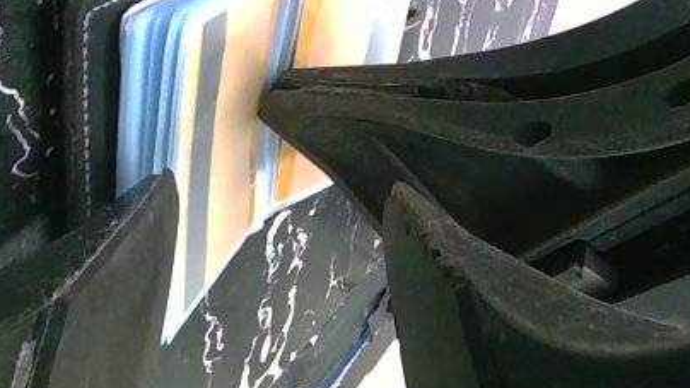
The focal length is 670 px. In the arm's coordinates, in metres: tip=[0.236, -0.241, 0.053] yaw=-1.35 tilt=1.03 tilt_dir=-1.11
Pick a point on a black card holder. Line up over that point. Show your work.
Black card holder: at (94, 11)
Where the gripper would land: (185, 152)
Error right in the image ~ -0.014 m
Error up in the image ~ 0.043 m
Image right, in the arm's axes = (cos(yaw), sin(yaw)) = (cos(-1.35), sin(-1.35)) = (0.219, -0.976)
Image up, in the arm's axes = (-sin(yaw), cos(yaw)) = (0.976, 0.219)
Move = error right * image right + error up * image up = -0.014 * (0.219, -0.976) + 0.043 * (0.976, 0.219) = (0.039, 0.023) m
Goal = tip + move = (0.236, -0.241) + (0.039, 0.023) = (0.275, -0.218) m
Distance to move = sqrt(0.039**2 + 0.023**2) = 0.045 m
Lined up to begin with (within 0.02 m)? 0.045 >= 0.02, so no
